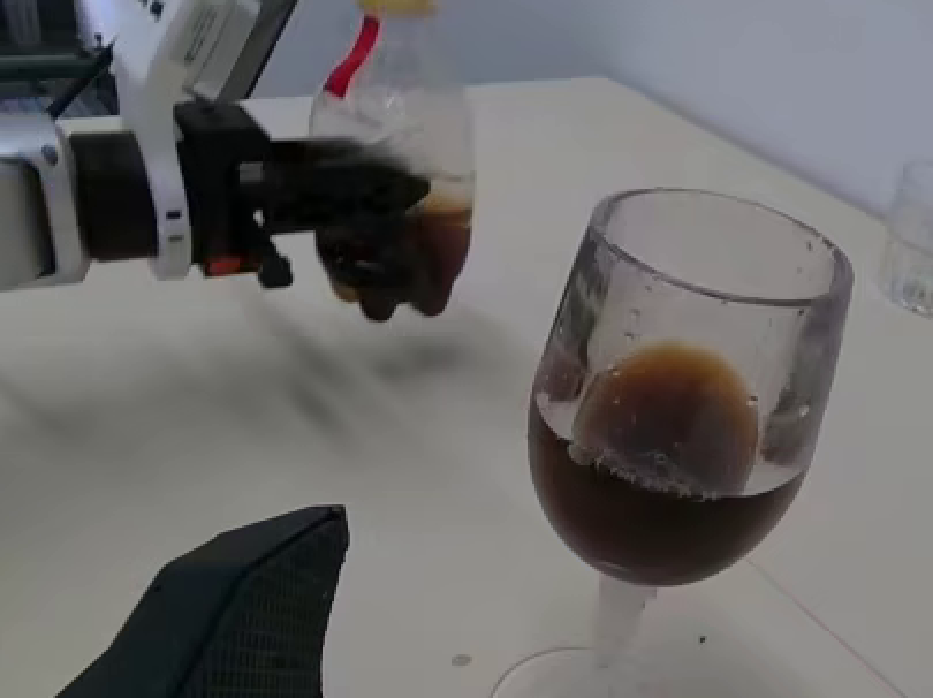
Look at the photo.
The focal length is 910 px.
(1) one word, left or right: which side of the drink is the bottle on in the picture?
Solution: Left.
(2) Which is it in the photo: is the drink up or down from the bottle?
Solution: Down.
(3) With the gripper fingers opening to 7 cm, is the drink narrow enough to fit between them? (yes/no)
Solution: Yes.
(4) The drink is staying where it is; to get the bottle there, must it go farther from the camera or closer to it?
Solution: Closer.
